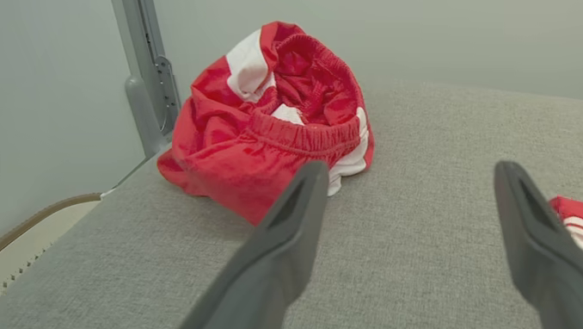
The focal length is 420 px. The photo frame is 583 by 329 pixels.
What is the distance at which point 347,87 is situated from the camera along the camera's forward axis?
14.63 inches

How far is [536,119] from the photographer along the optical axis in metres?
0.382

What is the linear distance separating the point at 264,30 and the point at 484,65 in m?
0.527

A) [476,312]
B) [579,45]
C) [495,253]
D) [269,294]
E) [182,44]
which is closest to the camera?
[269,294]

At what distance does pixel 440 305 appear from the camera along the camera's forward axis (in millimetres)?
228

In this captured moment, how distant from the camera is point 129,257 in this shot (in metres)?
0.301

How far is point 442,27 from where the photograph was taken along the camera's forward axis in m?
0.717

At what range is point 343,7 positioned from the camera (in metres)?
0.765

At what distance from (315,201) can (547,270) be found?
0.050 metres

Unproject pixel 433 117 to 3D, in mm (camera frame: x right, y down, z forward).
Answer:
(140, -47, 399)

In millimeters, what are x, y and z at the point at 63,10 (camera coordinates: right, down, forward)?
(-327, -225, 684)

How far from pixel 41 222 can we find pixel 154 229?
45.8cm

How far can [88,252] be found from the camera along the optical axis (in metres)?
0.316

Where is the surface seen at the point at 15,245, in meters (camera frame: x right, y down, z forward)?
(-0.371, 0.109, 0.664)

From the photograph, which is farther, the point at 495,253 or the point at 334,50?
the point at 334,50

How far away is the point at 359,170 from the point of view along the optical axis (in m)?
0.324

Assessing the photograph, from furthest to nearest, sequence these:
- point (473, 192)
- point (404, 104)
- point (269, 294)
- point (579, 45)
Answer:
point (579, 45), point (404, 104), point (473, 192), point (269, 294)

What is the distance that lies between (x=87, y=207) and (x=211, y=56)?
0.375m

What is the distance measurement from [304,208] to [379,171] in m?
0.251

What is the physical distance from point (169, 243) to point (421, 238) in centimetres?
16.6

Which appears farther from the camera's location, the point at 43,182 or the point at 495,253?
the point at 43,182

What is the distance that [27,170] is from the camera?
0.672 metres

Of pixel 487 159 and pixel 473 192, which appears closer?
pixel 473 192
